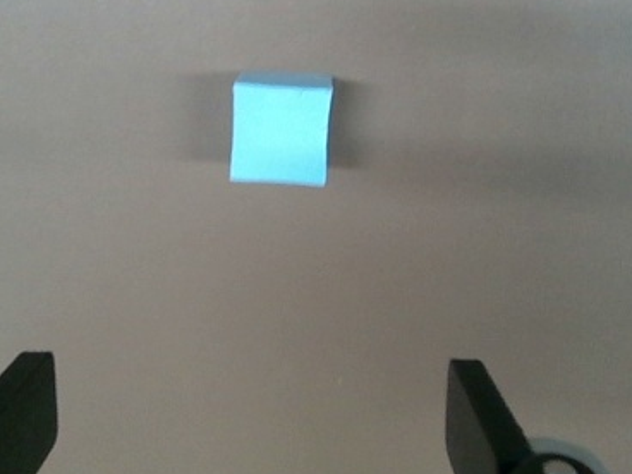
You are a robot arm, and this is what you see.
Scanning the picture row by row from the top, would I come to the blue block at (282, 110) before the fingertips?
Yes.

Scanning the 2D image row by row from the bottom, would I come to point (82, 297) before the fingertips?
No.

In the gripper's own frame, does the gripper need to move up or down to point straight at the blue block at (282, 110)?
Go up.

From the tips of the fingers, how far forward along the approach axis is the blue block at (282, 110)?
Around 23.3 centimeters to go.

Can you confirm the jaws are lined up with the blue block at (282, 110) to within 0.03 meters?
No.

